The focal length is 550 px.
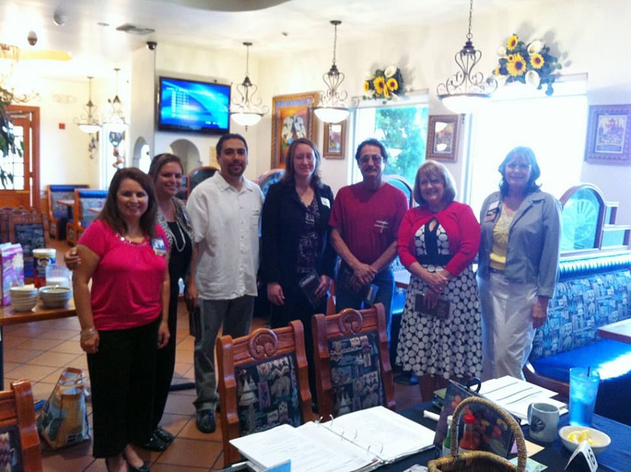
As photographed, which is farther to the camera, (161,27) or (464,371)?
(161,27)

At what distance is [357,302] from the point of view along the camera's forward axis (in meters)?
2.96

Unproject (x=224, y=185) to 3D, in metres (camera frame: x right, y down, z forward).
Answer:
(-0.46, -0.25, 2.78)

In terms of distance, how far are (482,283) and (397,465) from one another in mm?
1637

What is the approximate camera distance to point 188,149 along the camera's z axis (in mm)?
7824

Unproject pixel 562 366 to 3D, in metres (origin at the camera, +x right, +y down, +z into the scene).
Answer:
(1.34, 0.71, 2.98)

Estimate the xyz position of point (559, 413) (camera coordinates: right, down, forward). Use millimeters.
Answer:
(688, 499, 1552)

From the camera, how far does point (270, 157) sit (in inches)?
311

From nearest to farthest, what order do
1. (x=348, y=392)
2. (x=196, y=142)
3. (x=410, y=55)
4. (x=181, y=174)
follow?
(x=348, y=392)
(x=181, y=174)
(x=410, y=55)
(x=196, y=142)

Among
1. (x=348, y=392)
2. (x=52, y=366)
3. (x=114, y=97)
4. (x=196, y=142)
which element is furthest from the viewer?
(x=114, y=97)

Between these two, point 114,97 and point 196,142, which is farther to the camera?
point 114,97

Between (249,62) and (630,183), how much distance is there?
5.50 meters

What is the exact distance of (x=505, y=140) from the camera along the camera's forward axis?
5207mm

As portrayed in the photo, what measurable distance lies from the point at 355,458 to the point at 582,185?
266 centimetres

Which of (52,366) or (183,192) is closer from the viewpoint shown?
(52,366)

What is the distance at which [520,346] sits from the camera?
2727mm

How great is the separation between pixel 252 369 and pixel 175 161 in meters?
1.23

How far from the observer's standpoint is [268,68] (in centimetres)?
792

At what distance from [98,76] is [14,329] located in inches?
286

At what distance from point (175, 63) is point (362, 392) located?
6.35m

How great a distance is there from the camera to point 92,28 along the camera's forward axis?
6.20 m

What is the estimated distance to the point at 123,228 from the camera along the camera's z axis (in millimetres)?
2168

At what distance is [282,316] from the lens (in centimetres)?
291
